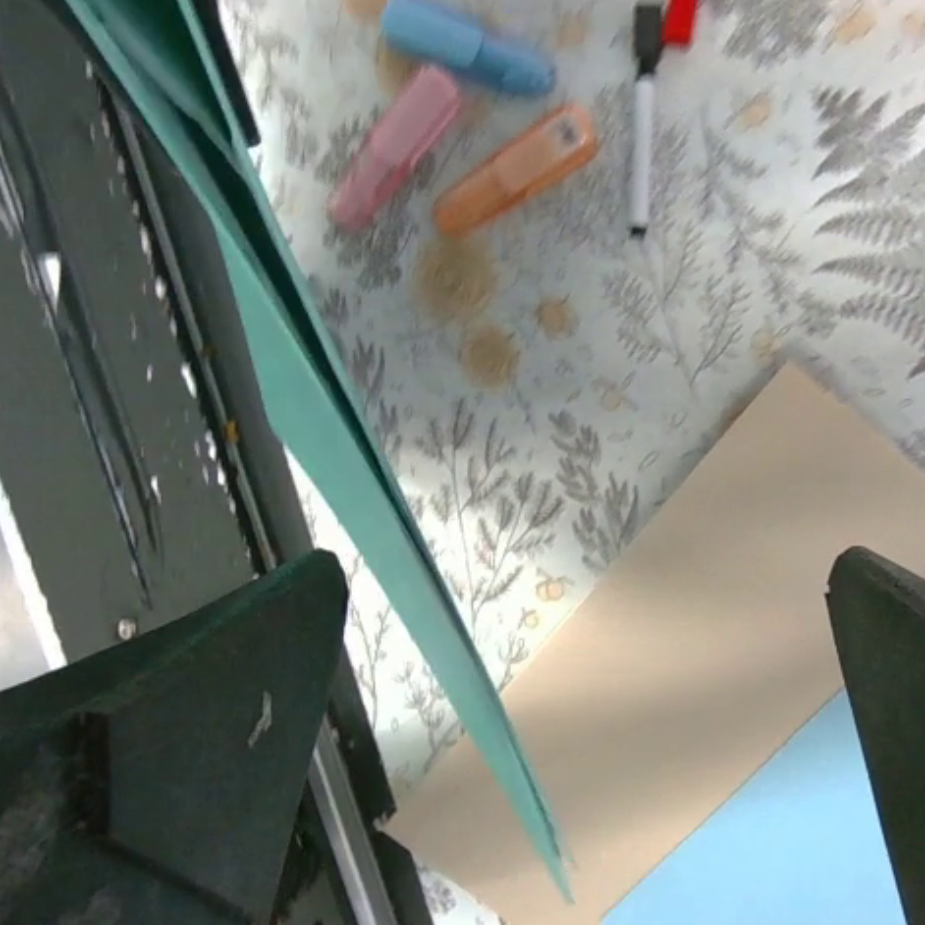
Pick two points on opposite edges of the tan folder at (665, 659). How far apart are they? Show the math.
Actual span ≈ 12.0 cm
Edges: (592, 594), (771, 753)
Span in the image = √((771 − 592)² + (753 − 594)²) = 239 px
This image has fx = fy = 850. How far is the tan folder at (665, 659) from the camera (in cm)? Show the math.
Distance from the camera = focal length × actual span ÷ span in the image = 850 × 12.0 ÷ 239 = 42.7 cm
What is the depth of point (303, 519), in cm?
43.8
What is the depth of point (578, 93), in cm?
40.1
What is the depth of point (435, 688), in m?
0.440
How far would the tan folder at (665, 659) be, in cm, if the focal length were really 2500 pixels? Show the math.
Distance from the camera = focal length × actual span ÷ span in the image = 2500 × 12.0 ÷ 239 = 125.5 cm
